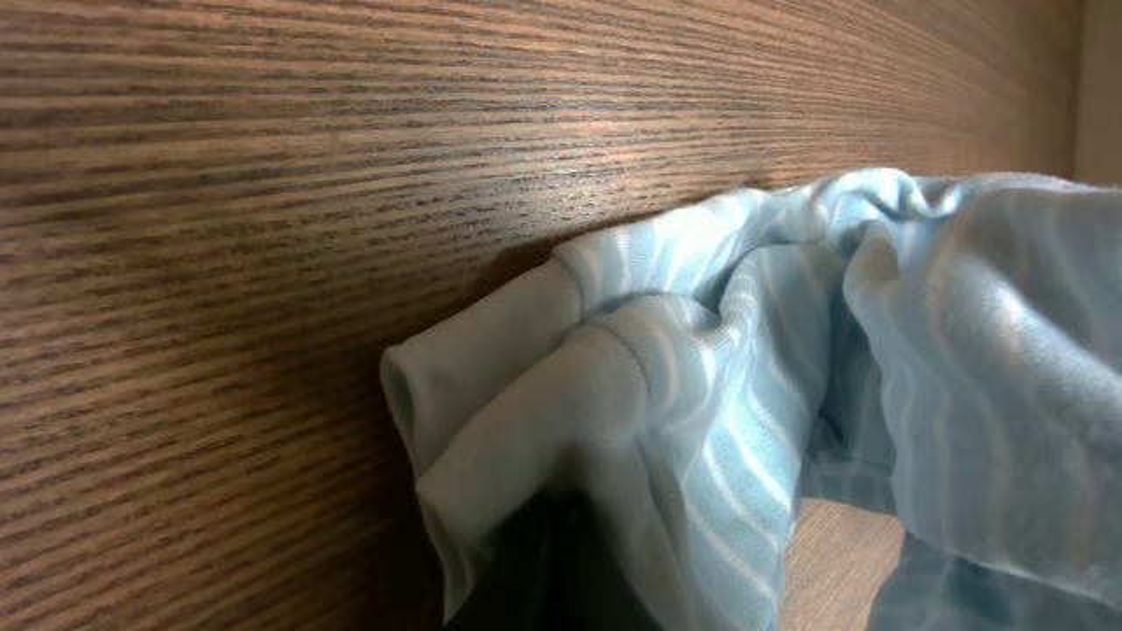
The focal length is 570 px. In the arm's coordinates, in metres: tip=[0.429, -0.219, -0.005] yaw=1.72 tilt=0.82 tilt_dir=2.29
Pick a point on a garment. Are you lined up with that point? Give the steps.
Garment: at (835, 339)
Where the gripper would land if it went straight down: (523, 503)
Gap right in the picture: about 0.075 m
Gap up in the picture: about 0.027 m
Picture right, in the arm's axes = (cos(yaw), sin(yaw)) = (cos(1.72), sin(1.72)) = (-0.149, 0.989)
Picture up, in the arm's axes = (-sin(yaw), cos(yaw)) = (-0.989, -0.149)
Move = gap right * picture right + gap up * picture up = 0.075 * (-0.149, 0.989) + 0.027 * (-0.989, -0.149) = (-0.038, 0.070) m
Goal = tip + move = (0.429, -0.219) + (-0.038, 0.070) = (0.391, -0.149) m
Distance to move = sqrt((-0.038)^2 + 0.070^2) = 0.080 m
Lined up (within 0.02 m)? 0.080 >= 0.02, so no
